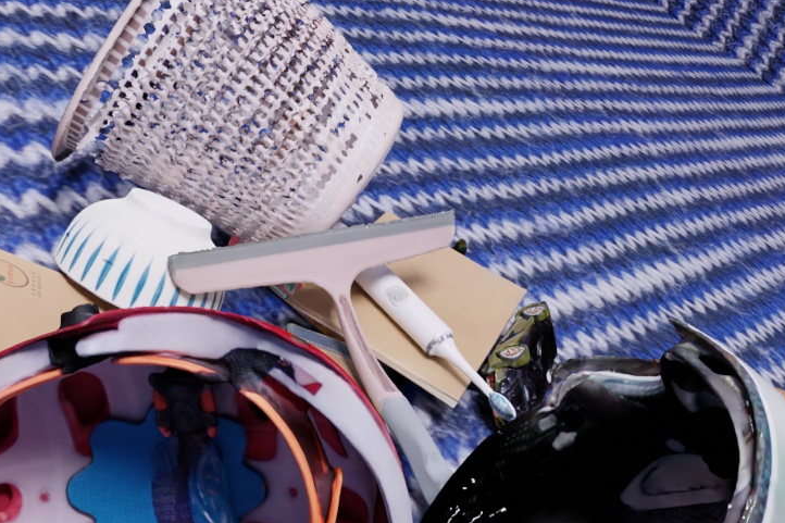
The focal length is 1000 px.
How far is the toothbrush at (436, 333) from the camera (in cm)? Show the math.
Opposite edges: (366, 268), (516, 417)
True span across the line of sight ~ 16.1 cm
Span in pixels = sqrt((516 - 366)**2 + (417 - 268)**2) = 211 px
Depth = focal length * true span / span in pixels = 1000 * 16.1 / 211 = 76.3 cm
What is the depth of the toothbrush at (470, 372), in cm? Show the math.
Opposite edges: (455, 242), (480, 388)
True span across the line of sight ~ 13.2 cm
Span in pixels = sqrt((480 - 455)**2 + (388 - 242)**2) = 148 px
Depth = focal length * true span / span in pixels = 1000 * 13.2 / 148 = 89.2 cm
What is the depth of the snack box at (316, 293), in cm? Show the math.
Opposite edges: (229, 239), (389, 322)
True span across the line of sight ~ 14.7 cm
Span in pixels = sqrt((389 - 229)**2 + (322 - 239)**2) = 180 px
Depth = focal length * true span / span in pixels = 1000 * 14.7 / 180 = 81.7 cm
